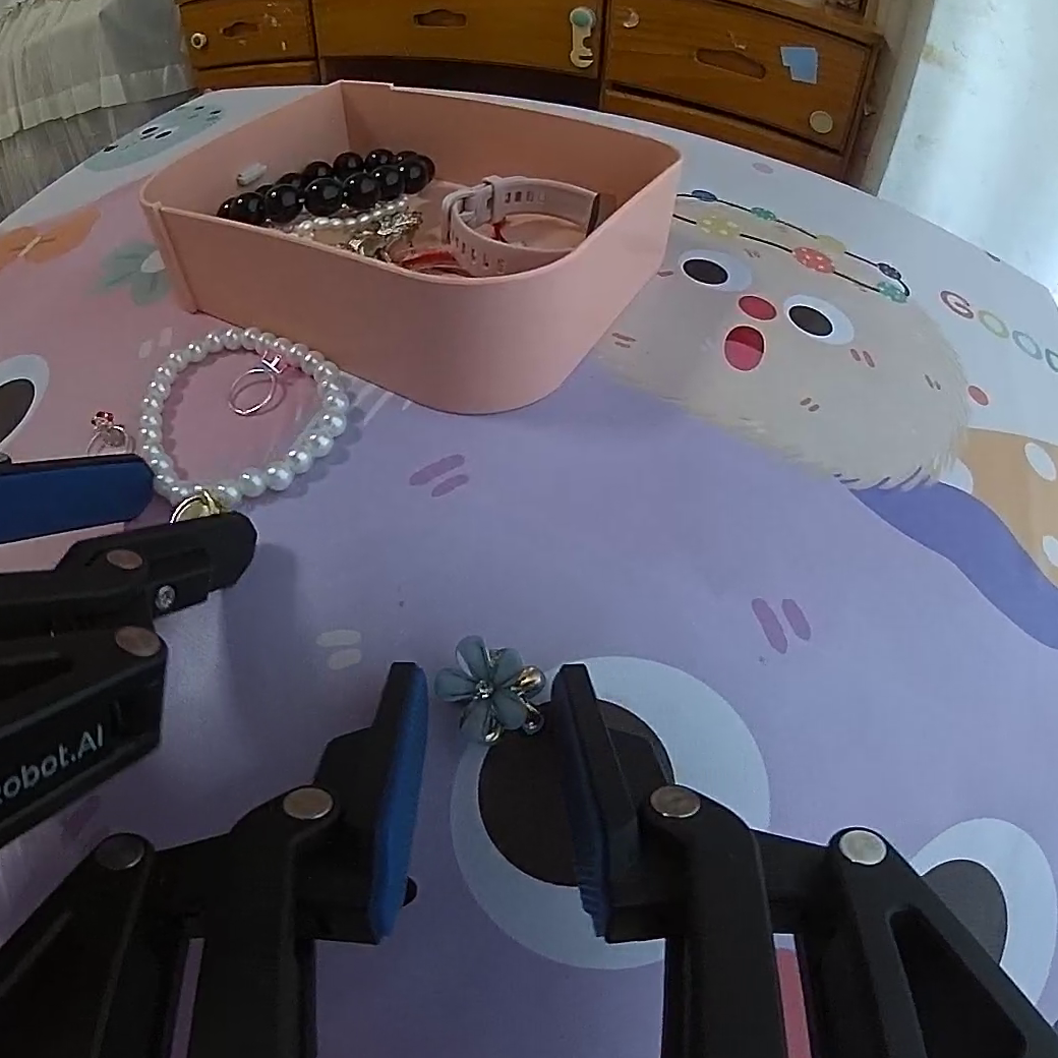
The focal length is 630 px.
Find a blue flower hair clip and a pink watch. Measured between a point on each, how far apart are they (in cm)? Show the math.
Blue flower hair clip: pixel (494, 686), depth ≈ 12.7 cm
Pink watch: pixel (494, 198), depth ≈ 21.0 cm
Difference across the image ≈ 15.6 cm
Depth difference = 21.0 - 12.7 = 8.3 cm
Distance = √(difference across the image² + depth difference²) = √(15.6² + 8.3²) = 17.7 cm
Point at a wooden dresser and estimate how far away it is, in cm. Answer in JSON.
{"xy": [703, 52], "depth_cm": 56.8}
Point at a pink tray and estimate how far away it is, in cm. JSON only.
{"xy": [444, 341], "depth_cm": 15.3}
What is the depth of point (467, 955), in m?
0.101
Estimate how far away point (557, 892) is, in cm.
10.8
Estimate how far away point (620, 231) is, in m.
0.158
